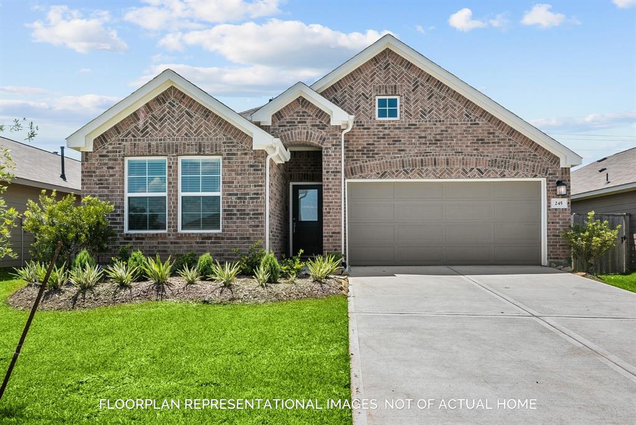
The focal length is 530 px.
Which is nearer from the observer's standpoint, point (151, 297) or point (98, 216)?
point (151, 297)

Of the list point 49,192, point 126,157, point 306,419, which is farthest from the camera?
point 49,192

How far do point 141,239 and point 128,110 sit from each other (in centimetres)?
297

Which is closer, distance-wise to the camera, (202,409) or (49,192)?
(202,409)

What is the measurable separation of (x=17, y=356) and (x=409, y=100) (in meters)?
12.2

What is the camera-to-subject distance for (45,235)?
34.6ft

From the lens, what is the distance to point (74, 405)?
4.82 m

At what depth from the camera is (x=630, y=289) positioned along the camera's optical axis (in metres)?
11.3

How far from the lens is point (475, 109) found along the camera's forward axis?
14555mm

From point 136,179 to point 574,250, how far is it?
11.1 metres

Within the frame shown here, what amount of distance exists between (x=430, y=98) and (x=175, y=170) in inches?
280

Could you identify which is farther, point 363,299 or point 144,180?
point 144,180

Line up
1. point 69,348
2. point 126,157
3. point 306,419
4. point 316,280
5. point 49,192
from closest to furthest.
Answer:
1. point 306,419
2. point 69,348
3. point 316,280
4. point 126,157
5. point 49,192

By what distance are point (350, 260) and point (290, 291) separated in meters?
5.40

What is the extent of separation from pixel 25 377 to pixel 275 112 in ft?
30.6

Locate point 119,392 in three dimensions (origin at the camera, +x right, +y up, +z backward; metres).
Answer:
(-1.89, -1.71, -5.08)

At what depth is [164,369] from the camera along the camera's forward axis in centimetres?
567

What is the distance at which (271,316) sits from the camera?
314 inches

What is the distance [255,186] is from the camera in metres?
12.0

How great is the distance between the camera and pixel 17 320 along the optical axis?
8180 millimetres

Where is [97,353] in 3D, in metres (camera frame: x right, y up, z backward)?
(-2.59, -1.65, -6.27)

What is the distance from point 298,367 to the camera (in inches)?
223

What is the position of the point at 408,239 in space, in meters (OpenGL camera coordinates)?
(2.49, -0.74, -14.77)
